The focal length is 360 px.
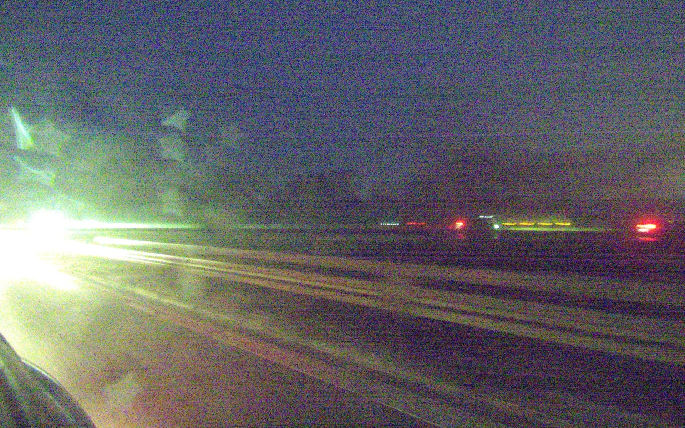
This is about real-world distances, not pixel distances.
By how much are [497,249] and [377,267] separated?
4.91m

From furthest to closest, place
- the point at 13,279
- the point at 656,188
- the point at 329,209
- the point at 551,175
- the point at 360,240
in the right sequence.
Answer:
the point at 329,209
the point at 360,240
the point at 13,279
the point at 656,188
the point at 551,175

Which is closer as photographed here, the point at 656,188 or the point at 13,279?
the point at 656,188

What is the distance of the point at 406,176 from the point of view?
31.1ft

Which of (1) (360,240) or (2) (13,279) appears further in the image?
(1) (360,240)

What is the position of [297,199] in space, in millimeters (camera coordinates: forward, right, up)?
(77954, -8772, 2754)

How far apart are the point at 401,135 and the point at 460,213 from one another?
2417 mm

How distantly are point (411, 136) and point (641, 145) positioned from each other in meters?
4.90

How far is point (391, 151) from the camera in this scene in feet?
27.5

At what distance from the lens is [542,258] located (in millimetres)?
8634

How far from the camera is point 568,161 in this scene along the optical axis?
7139 mm

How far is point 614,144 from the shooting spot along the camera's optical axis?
746cm

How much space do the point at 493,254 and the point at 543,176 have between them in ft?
7.57

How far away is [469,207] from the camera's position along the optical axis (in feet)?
25.9

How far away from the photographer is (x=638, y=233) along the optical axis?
312 inches

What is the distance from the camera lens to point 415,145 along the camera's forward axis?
7245 millimetres

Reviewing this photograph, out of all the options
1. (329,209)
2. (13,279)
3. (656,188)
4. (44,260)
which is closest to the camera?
(656,188)

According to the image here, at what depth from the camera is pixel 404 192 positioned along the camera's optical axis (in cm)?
923

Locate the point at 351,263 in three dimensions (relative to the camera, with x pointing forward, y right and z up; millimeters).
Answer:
(12843, 522, -1765)

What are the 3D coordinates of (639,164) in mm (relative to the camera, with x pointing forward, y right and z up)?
(7501, 6367, 995)

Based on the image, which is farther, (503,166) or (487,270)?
(487,270)

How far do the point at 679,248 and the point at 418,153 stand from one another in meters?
5.92

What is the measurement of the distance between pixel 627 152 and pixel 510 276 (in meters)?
3.43
